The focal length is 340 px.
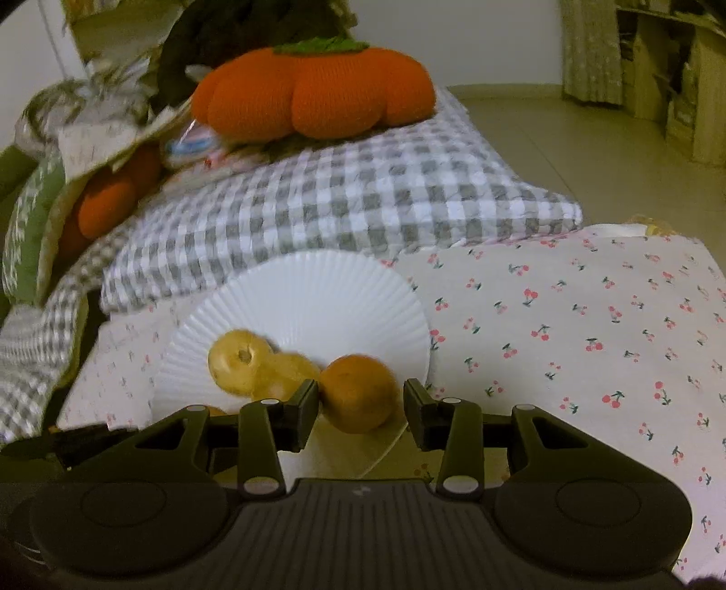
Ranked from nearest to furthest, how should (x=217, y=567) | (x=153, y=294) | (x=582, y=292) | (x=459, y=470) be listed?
(x=217, y=567) < (x=459, y=470) < (x=582, y=292) < (x=153, y=294)

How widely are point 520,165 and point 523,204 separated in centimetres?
104.2

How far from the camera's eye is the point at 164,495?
0.047 metres

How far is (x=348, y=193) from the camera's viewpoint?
314 millimetres

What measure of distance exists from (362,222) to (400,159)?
0.082 m

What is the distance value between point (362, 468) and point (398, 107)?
39.4 cm

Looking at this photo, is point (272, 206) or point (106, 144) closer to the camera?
point (272, 206)

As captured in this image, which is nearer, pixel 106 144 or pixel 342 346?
pixel 342 346

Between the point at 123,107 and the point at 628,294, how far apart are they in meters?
1.125

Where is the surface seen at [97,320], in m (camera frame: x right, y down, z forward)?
(-0.392, 0.017, 0.392)

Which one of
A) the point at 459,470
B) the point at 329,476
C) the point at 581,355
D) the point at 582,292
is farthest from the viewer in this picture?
the point at 582,292

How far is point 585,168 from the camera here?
100.5cm

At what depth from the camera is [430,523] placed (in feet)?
0.152

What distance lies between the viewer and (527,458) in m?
0.062

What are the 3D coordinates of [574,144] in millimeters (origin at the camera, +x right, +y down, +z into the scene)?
(943, -724, 1137)

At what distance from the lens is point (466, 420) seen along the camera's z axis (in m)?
0.084

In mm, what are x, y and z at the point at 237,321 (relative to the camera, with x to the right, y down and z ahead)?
(-103, 10, 273)

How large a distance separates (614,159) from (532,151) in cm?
37.8

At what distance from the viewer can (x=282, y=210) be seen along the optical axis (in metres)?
0.328

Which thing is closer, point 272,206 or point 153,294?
point 272,206

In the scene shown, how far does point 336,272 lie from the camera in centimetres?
26.6

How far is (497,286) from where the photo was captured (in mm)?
262

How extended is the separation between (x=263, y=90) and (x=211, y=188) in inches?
6.06
